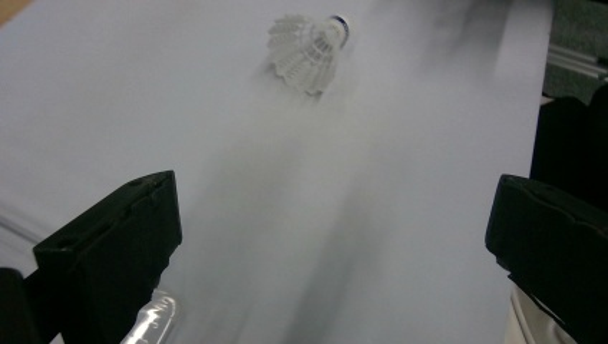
Input: From where this photo was taken, how far away is the shuttlecock @ 307,49 in cm?
Output: 28.6 cm
Input: From where this photo was taken, how far away is the spot at 157,306 in cm?
Output: 19.5 cm
Input: From where this photo was taken, how far away is the spot at 382,235 in cm?
Output: 21.7 cm
Input: From where this photo was taken, how far away is the spot at 261,102 in cm?
Output: 26.6 cm
Input: From where this photo was taken, how far away is the spot at 362,242 in cm?
Output: 21.5 cm
Input: From where this photo was taken, how far away is the spot at 343,115 in cm?
Output: 26.0 cm
